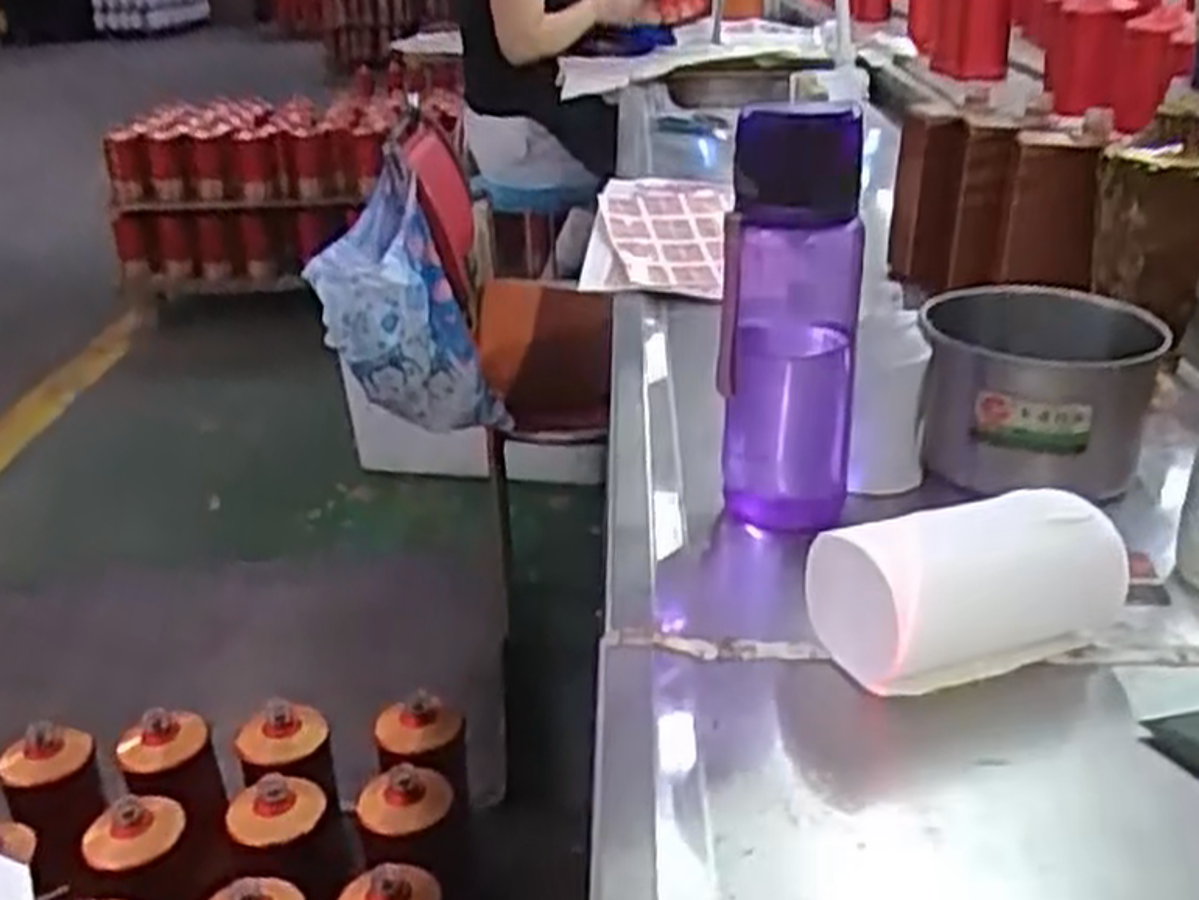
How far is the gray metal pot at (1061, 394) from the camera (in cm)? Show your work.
Edge pixels: (924, 335), (1172, 335)
Physical size ≈ 15.1 cm
Apparent size = 1172 - 924 = 248 px
Focal length ≈ 1230 px
Depth = focal length × physical size / apparent size = 1230 × 15.1 / 248 = 74.9 cm
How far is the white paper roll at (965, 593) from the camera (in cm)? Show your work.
Edge pixels: (810, 622), (1127, 554)
Physical size ≈ 15.2 cm
Apparent size = √((1127 - 810)² + (622 - 554)²) = 324 px
Depth = focal length × physical size / apparent size = 1230 × 15.2 / 324 = 57.7 cm
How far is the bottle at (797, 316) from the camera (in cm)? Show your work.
Edge pixels: (800, 104), (778, 530)
Physical size ≈ 23.3 cm
Apparent size = √((800 - 778)² + (530 - 104)²) = 427 px
Depth = focal length × physical size / apparent size = 1230 × 23.3 / 427 = 67.1 cm
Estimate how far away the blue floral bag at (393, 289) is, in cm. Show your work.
Edge pixels: (391, 146), (503, 430)
Physical size ≈ 35.7 cm
Apparent size = √((503 - 391)² + (430 - 146)²) = 305 px
Depth = focal length × physical size / apparent size = 1230 × 35.7 / 305 = 144.0 cm
